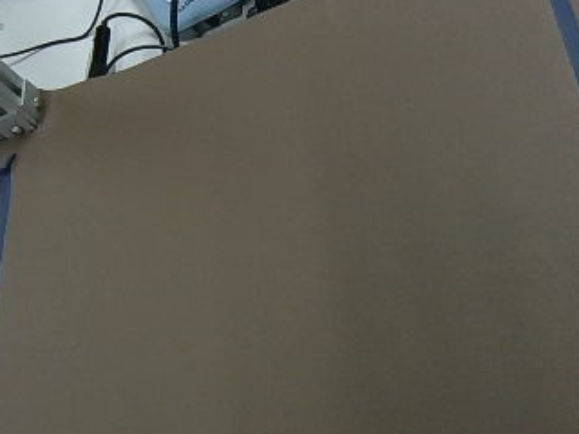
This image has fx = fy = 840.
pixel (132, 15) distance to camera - 0.780 m
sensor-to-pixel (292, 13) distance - 0.564 m
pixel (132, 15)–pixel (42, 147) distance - 0.221 m
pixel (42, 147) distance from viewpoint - 0.612 m
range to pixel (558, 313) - 0.389 m
